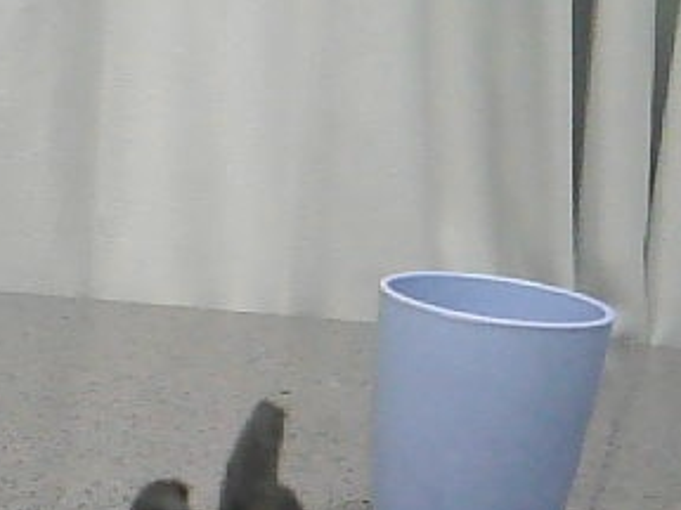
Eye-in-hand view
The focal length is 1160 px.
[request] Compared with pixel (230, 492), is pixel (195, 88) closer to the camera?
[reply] No.
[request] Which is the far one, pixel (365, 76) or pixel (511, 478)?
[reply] Pixel (365, 76).
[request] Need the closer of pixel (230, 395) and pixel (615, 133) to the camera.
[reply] Pixel (230, 395).
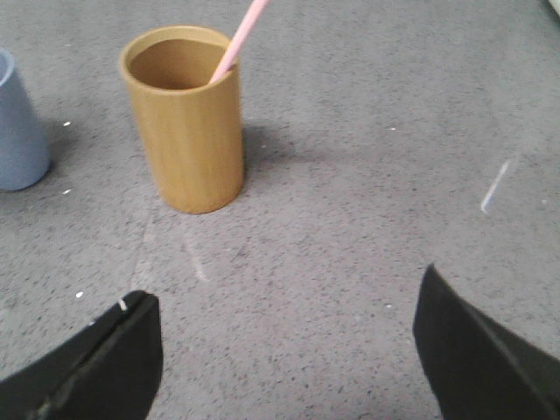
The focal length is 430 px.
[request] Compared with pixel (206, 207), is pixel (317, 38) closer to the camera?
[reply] No.
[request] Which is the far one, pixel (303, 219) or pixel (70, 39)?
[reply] Pixel (70, 39).
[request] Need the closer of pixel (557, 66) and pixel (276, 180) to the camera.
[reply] Pixel (276, 180).
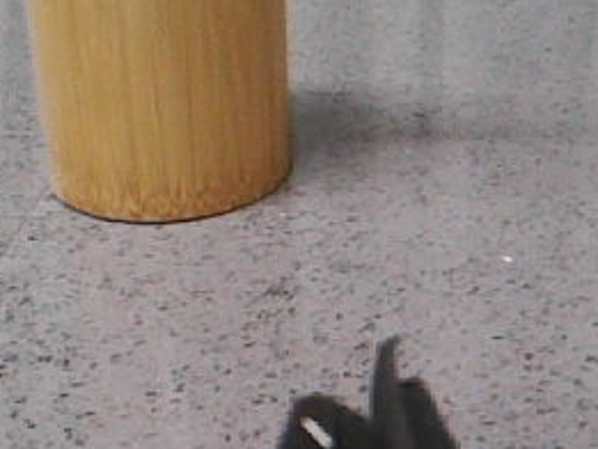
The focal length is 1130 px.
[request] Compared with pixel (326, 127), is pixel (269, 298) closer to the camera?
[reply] Yes.
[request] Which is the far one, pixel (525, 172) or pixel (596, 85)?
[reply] Pixel (596, 85).
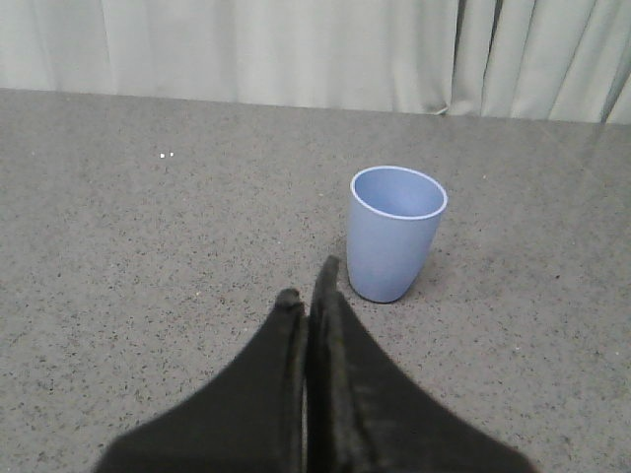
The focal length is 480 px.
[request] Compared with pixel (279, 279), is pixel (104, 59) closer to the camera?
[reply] No.
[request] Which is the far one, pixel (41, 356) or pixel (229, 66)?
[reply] Pixel (229, 66).
